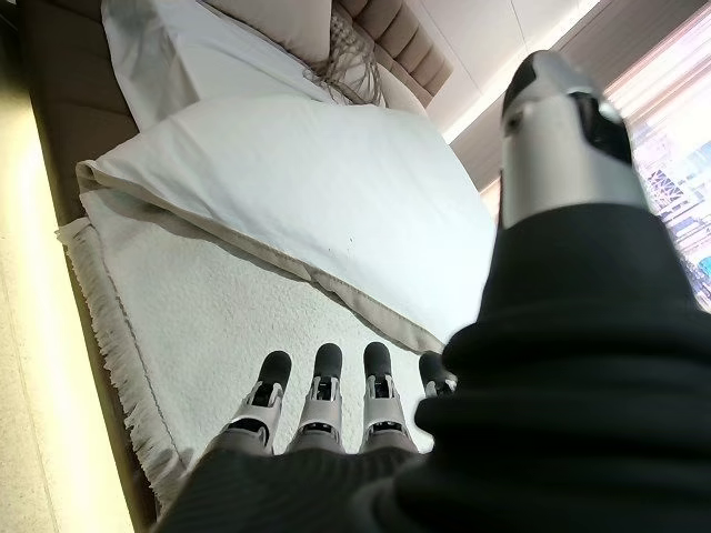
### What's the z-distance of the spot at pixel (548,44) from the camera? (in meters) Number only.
2.268

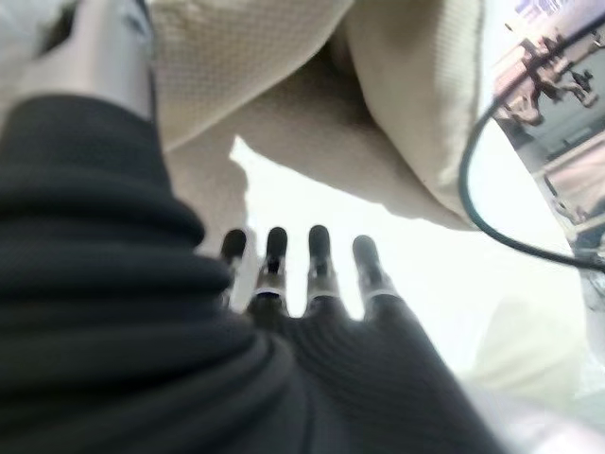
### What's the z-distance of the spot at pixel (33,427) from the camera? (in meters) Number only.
0.045

